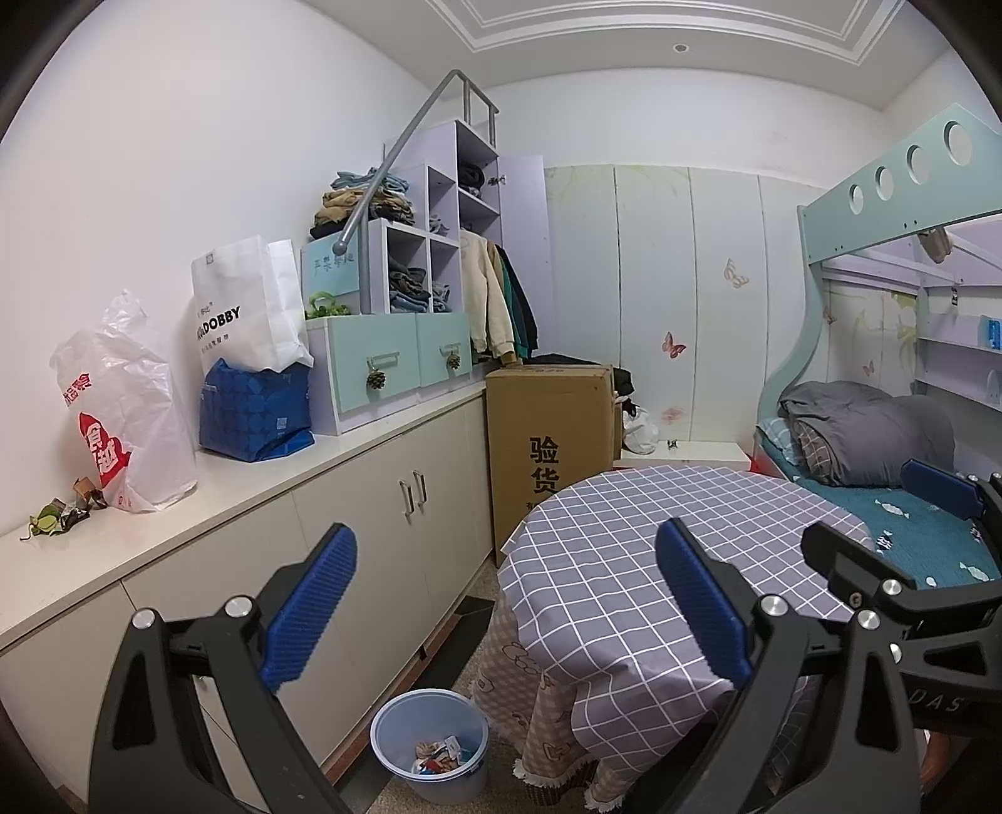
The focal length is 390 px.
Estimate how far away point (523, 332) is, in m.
1.644
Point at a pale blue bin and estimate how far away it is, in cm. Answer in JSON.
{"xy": [426, 716], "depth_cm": 69.1}
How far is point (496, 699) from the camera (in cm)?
56.0
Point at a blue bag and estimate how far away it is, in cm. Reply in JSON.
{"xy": [252, 416], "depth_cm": 70.4}
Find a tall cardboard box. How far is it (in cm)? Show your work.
Position in the image: (551, 419)
Edge pixels: (490, 464), (613, 457)
Apparent size = sqrt((613 - 490)**2 + (464 - 457)**2) = 123 px
True size ~ 46.4 cm
Distance from the camera = focal length * true size / apparent size = 390 * 46.4 / 123 = 147.1 cm
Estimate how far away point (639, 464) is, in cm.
168.7
